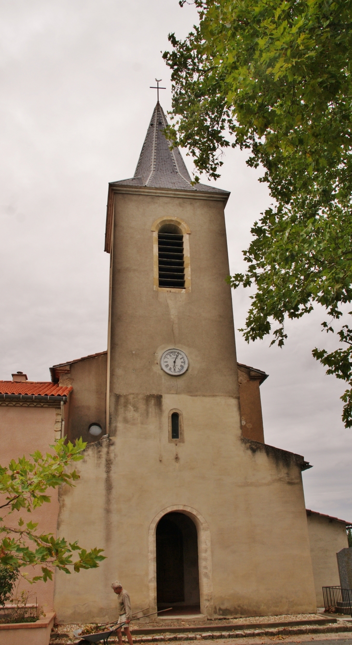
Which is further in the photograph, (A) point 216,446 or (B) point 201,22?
(A) point 216,446

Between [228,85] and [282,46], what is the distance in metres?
3.14

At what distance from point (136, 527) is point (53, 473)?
7.76m

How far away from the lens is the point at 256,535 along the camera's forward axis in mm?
12914

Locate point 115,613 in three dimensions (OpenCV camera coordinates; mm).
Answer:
(-1361, 6596, 11680)

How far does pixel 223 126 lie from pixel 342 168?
2.87 meters

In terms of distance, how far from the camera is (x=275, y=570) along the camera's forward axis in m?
12.7

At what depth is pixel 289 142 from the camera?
8180 millimetres

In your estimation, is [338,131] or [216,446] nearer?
[338,131]

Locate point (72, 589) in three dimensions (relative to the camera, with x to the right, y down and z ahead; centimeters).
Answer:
(-236, 604, 1168)

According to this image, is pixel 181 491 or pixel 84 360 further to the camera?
pixel 84 360

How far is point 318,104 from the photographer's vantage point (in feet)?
23.5

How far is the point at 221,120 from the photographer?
11.4 meters

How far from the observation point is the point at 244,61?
758 cm

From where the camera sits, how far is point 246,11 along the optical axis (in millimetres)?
7453

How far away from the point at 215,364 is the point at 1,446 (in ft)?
20.2

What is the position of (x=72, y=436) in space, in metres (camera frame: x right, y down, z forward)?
(-3.03, 3.33, 15.11)

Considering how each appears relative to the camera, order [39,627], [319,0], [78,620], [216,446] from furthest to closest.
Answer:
[216,446] > [78,620] > [39,627] > [319,0]

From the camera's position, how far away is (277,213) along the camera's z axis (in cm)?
1120

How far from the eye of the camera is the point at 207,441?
1377 cm

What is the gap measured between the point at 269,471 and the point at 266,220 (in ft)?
21.8

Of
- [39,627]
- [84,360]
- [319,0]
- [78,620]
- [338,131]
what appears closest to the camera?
[319,0]

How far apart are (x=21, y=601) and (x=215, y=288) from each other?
31.9 feet
